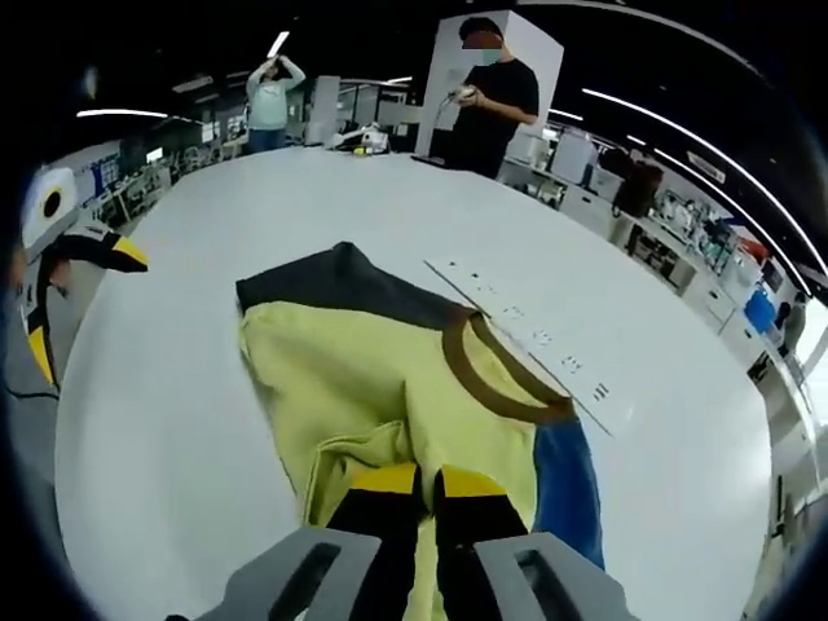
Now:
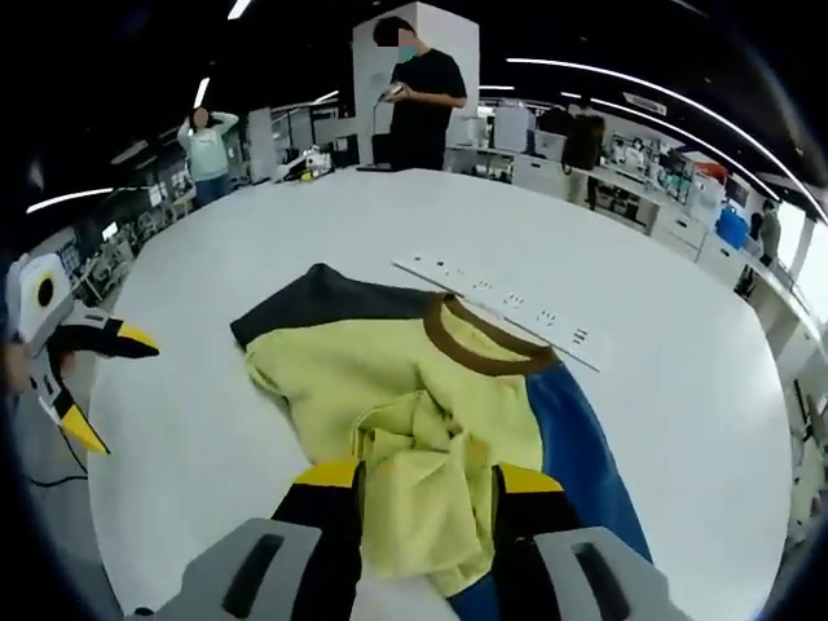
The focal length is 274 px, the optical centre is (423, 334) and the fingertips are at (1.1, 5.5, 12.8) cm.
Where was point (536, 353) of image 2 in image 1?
[553, 402]
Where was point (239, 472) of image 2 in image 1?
[200, 447]
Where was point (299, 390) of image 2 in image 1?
[287, 376]
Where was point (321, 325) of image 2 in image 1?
[332, 310]
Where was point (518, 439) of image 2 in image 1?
[514, 493]
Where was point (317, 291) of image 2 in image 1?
[337, 272]
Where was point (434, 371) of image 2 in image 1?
[440, 395]
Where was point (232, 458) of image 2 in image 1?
[196, 429]
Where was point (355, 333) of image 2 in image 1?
[365, 328]
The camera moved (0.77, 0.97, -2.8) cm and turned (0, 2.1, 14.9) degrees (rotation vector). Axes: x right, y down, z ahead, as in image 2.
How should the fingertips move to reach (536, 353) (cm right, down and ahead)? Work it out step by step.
Match in image 1: (553, 402)
Lens distortion: too large to triangulate
Estimated depth ≈ 23.9 cm
Right of the camera ≈ 10.5 cm
Down from the camera ≈ 1.8 cm
Offset = (right, down, depth) − fingertips = (10.5, 1.8, 23.9) − (1.1, 5.5, 12.8) = (9.4, -3.7, 11.1) cm
Between the fingers? no
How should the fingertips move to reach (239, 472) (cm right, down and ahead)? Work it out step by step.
Match in image 1: (200, 447)
Lens distortion: too large to triangulate
Estimated depth ≈ 15.2 cm
Right of the camera ≈ -13.7 cm
Down from the camera ≈ 10.3 cm
Offset = (right, down, depth) − fingertips = (-13.7, 10.3, 15.2) − (1.1, 5.5, 12.8) = (-14.8, 4.8, 2.4) cm
Between the fingers? no
